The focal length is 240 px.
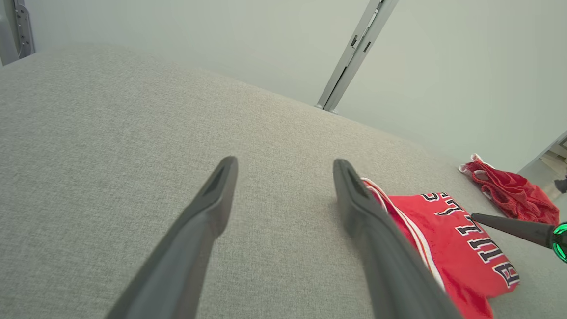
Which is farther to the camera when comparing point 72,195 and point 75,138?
point 75,138

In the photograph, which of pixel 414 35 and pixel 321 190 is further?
pixel 414 35

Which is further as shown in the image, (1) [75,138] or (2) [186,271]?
(1) [75,138]

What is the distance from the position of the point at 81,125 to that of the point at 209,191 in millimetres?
247

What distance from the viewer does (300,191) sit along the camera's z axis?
28.6cm

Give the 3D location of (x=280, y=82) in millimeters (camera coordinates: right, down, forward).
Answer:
(-11, -274, 839)

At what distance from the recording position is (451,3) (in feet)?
2.305

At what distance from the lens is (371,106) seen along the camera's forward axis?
91.3 centimetres

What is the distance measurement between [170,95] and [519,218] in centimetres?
65.0

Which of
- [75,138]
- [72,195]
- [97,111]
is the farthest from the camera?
[97,111]

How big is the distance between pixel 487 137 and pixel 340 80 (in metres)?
0.715

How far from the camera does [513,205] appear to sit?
44.4 cm

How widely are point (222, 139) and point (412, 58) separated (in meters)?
0.789

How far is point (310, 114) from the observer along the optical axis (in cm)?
47.0

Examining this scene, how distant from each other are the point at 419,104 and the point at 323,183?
2.628 ft

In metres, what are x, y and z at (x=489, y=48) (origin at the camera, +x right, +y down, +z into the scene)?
(0.700, -0.378, 0.787)

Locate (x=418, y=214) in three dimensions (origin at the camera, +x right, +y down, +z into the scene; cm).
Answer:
(16.7, 6.8, 29.9)

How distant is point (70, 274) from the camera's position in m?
0.157

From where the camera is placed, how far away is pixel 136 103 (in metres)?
0.296

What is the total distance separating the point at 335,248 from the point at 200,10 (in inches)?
29.70

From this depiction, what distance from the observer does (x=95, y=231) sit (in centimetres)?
17.9

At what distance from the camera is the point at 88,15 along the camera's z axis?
676mm

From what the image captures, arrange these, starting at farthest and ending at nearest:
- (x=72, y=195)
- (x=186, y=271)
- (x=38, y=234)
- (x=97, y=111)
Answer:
1. (x=97, y=111)
2. (x=72, y=195)
3. (x=38, y=234)
4. (x=186, y=271)
